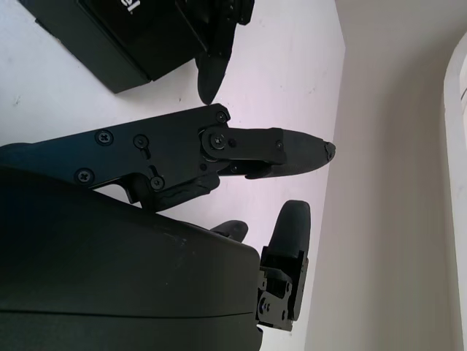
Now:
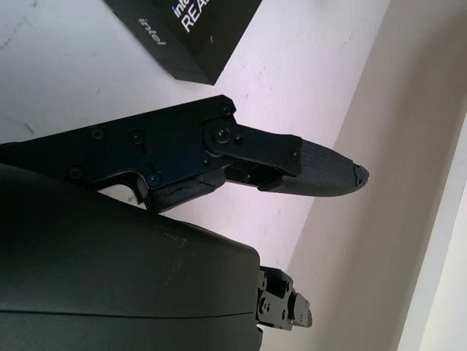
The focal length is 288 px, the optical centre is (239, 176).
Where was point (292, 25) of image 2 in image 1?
[253, 52]
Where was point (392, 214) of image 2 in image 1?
[405, 235]
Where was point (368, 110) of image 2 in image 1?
[349, 137]
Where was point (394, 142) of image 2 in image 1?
[384, 162]
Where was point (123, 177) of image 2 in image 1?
on the gripper
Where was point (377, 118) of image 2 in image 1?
[361, 143]
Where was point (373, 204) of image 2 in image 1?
[381, 228]
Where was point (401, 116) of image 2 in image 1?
[383, 137]
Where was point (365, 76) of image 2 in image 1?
[339, 108]
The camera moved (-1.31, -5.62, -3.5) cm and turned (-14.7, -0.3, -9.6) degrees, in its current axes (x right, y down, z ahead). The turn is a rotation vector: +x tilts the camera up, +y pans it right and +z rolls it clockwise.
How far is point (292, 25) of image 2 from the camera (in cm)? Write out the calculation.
In image 1: (253, 52)
Lens distortion: small
Corrected for the turn = (253, 52) rotated by (14.7, 0.3, 9.6) degrees = (288, -43)
Shift in y = -43 - 25 = -68 px
Pixels from centre = -43 - 176 = -219 px
Depth = (focal length · move down - pixels from centre · move ahead) / shift = (288 · (-5.62) - (-219) · (-3.5)) / (-68) = (-1618.56 - 766.5) / (-68) = -2385.06 / (-68) = 35.1 cm
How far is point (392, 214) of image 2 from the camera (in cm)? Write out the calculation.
In image 1: (405, 235)
Lens distortion: small
Corrected for the turn = (405, 235) rotated by (14.7, 0.3, 9.6) degrees = (396, 187)
Shift in y = 187 - 214 = -27 px
Pixels from centre = 187 - 176 = 11 px
Depth = (focal length · move down - pixels from centre · move ahead) / shift = (288 · (-5.62) - 11 · (-3.5)) / (-27) = (-1618.56 - (-38.5)) / (-27) = -1580.06 / (-27) = 58.5 cm
